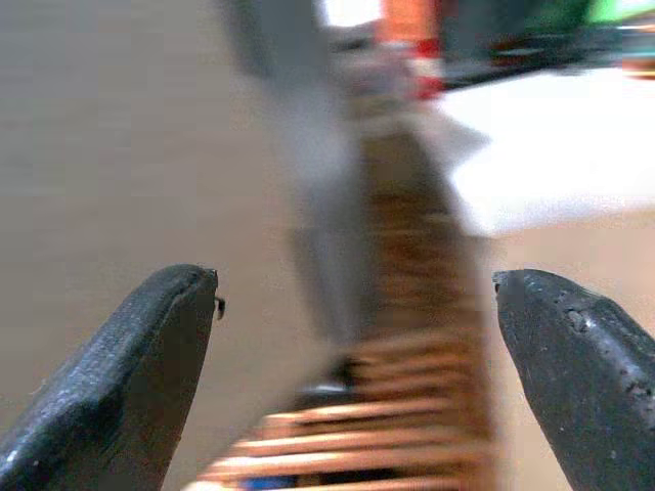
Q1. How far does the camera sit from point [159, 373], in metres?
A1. Maybe 0.070m.

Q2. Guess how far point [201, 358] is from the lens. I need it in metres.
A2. It's 0.092m away.

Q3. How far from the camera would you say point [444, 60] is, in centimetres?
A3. Looks like 91.4cm.

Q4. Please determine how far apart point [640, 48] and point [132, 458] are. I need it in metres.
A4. Roughly 1.086m.

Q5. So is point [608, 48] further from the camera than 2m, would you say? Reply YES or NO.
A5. NO

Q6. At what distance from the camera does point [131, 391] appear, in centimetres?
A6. I'd estimate 6.2cm.

